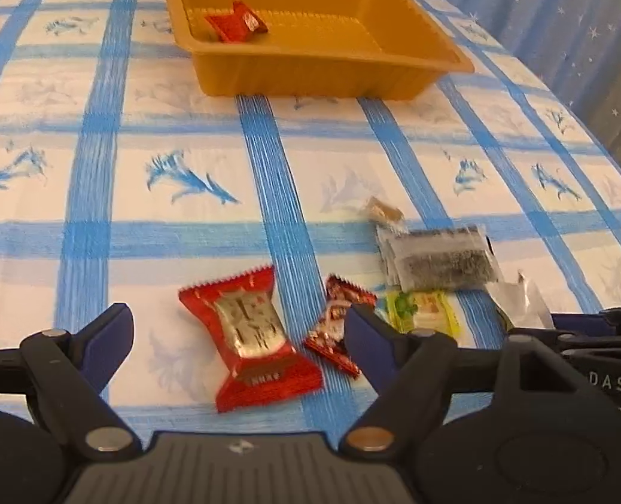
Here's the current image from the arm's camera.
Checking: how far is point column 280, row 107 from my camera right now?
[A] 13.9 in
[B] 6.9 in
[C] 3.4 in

[A] 13.9 in

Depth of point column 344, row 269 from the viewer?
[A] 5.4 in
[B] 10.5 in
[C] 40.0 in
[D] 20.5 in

[B] 10.5 in

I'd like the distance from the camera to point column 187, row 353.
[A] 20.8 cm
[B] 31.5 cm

[A] 20.8 cm

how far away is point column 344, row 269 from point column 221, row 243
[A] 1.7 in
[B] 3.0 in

[B] 3.0 in

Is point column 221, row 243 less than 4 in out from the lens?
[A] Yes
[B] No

[B] No

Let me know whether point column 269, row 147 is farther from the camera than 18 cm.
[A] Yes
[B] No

[A] Yes

